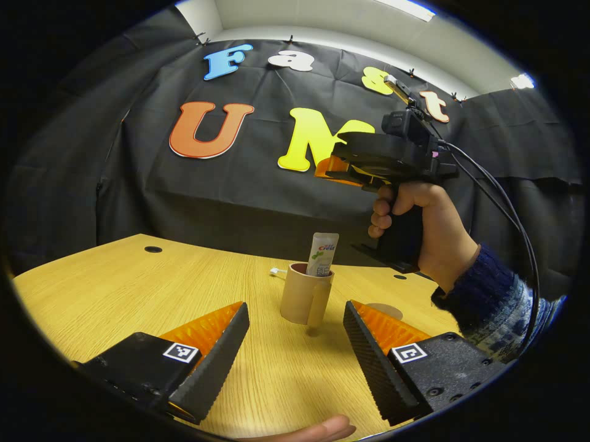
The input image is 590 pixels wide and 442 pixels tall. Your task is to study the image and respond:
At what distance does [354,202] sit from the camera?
67.0 centimetres

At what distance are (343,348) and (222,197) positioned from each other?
0.57m

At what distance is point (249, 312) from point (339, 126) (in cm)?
71.1

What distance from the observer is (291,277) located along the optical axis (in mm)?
272

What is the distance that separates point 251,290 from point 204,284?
0.304 ft

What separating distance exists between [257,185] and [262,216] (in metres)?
0.12

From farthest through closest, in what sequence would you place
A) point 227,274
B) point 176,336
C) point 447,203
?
point 227,274 → point 447,203 → point 176,336

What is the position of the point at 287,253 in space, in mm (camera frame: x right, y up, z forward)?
(-27, -128, 666)

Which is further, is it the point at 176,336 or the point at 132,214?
the point at 132,214

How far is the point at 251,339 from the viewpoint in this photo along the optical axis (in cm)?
20.2

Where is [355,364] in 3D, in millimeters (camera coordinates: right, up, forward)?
(73, -198, 169)

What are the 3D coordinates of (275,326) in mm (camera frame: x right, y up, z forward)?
(-30, -172, 245)

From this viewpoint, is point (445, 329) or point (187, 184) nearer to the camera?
point (445, 329)

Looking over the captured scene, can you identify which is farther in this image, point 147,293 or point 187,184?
point 187,184

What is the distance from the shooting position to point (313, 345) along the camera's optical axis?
20.7 centimetres

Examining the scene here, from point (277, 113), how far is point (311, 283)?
0.66m

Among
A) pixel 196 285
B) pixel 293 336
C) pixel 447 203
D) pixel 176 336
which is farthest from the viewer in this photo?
pixel 196 285

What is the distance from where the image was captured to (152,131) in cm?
50.8

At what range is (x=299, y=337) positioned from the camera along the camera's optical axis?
224 millimetres

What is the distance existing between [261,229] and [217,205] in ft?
0.56

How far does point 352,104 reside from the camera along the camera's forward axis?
64.6cm

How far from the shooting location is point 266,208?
0.62 metres

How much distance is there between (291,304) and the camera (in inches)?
10.70
